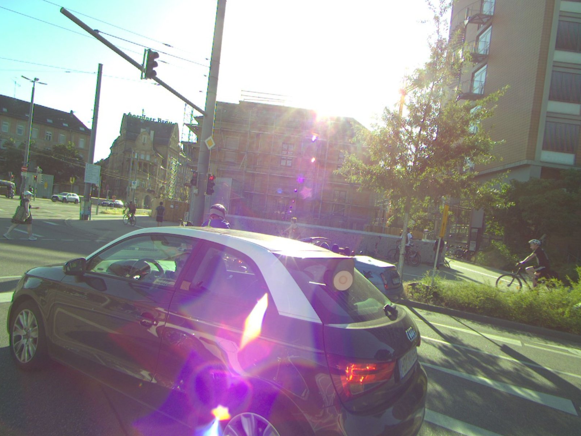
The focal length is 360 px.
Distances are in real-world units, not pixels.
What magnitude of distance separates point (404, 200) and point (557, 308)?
4.51m

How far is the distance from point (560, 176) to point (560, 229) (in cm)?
578

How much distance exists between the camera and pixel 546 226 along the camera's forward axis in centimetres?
2267

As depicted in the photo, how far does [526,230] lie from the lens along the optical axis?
2496 centimetres

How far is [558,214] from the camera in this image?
22.3 meters

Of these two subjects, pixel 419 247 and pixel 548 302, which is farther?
pixel 419 247

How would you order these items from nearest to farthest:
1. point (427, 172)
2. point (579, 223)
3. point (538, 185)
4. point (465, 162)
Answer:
point (465, 162)
point (427, 172)
point (579, 223)
point (538, 185)

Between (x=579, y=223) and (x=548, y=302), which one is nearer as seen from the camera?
(x=548, y=302)

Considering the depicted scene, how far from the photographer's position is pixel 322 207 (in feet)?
127

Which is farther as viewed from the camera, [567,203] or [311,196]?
[311,196]

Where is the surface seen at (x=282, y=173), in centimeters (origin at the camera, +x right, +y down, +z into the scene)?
(-84, -455, 3812)

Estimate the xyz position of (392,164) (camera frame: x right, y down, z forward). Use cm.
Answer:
(274, -138, 972)

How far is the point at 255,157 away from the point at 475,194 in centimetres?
3139

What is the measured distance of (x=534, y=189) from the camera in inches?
942

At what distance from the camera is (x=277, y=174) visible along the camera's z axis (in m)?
37.0

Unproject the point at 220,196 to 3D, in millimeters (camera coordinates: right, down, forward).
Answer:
(-5813, -1756, 29781)

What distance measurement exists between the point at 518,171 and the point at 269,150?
2246 cm

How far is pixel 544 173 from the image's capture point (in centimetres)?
2804

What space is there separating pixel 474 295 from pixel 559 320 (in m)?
1.72

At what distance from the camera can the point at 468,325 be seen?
25.3 ft

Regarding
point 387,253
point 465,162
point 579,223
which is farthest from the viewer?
point 579,223

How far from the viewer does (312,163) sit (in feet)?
125

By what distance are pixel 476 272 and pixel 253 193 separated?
23.1m
